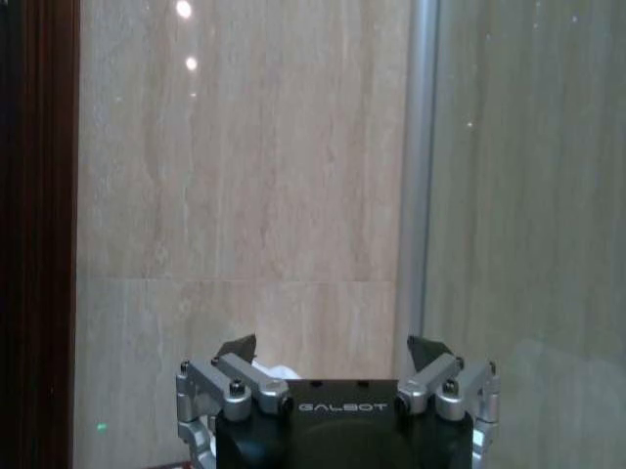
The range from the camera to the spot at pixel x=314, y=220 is 0.52 m.
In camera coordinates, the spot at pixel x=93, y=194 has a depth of 0.42 m.
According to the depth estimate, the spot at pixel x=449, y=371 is 0.14 m from the camera.
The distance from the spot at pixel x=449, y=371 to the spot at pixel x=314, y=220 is 0.39 m.
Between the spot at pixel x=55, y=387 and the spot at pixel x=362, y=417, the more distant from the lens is the spot at pixel x=55, y=387.
